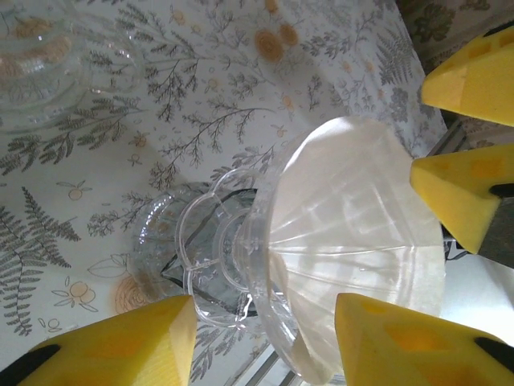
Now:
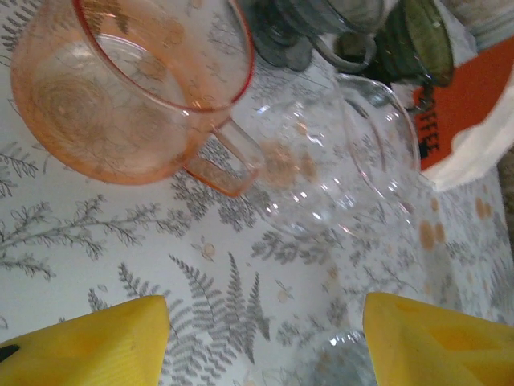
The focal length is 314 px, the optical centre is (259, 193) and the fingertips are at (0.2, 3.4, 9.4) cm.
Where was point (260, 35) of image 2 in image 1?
out of view
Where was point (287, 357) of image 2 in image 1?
[114, 242]
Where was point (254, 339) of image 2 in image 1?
[59, 247]
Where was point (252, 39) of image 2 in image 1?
out of view
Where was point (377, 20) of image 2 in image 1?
out of view
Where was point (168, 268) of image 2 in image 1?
out of view
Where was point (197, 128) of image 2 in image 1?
out of view
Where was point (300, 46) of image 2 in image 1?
out of view
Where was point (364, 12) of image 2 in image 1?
out of view
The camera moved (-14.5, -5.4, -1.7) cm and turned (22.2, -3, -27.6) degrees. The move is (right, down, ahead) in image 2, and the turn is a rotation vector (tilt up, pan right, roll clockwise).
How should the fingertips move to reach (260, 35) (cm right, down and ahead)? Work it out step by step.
Same point in image 1: out of view, so can't triangulate
Depth by eye: about 26.0 cm
Right of the camera = (x - centre x) * depth / focal length = (260 - 259) * 26.0 / 314 = 0.1 cm
Down from the camera = (y - centre y) * depth / focal length = (35 - 193) * 26.0 / 314 = -13.1 cm
From the fingertips = (right, down, depth) - fingertips = (0.1, -13.1, 26.0) - (0.2, 3.4, 9.4) = (-0.1, -16.5, 16.6) cm
Would the fingertips close on that exact spot? no
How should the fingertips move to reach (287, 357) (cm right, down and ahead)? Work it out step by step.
Same point in image 1: (114, 242)
Lens distortion: small
Corrected for the turn = (114, 242) rotated by (-22.2, 3, 27.6) degrees = (84, 293)
Disparity in x = 84 - 287 = -203 px
Pixels from centre = 84 - 259 = -175 px
Depth = (focal length * move right - pixels from centre * move ahead) / disparity = (314 * (-14.5) - (-175) * (-1.7)) / (-203) = (-4553 - 297.5) / (-203) = -4850.5 / (-203) = 23.9 cm
Right of the camera = (x - centre x) * depth / focal length = (287 - 259) * 23.9 / 314 = 2.1 cm
Down from the camera = (y - centre y) * depth / focal length = (357 - 193) * 23.9 / 314 = 12.5 cm
From the fingertips = (right, down, depth) - fingertips = (2.1, 12.5, 23.9) - (0.2, 3.4, 9.4) = (1.9, 9.1, 14.5) cm
Would the fingertips close on that exact spot? no
